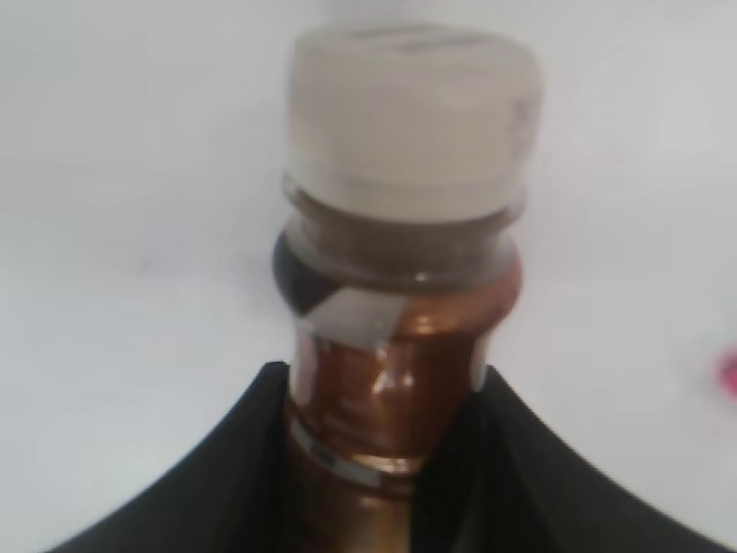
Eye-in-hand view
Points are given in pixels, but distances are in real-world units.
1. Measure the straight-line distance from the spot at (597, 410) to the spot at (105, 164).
Roughly 19.1 centimeters
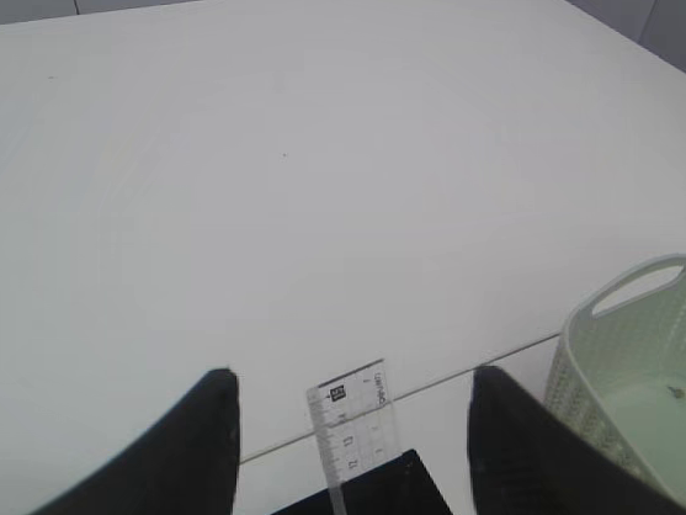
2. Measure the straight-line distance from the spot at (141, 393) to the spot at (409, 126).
Roughly 35.3 centimeters
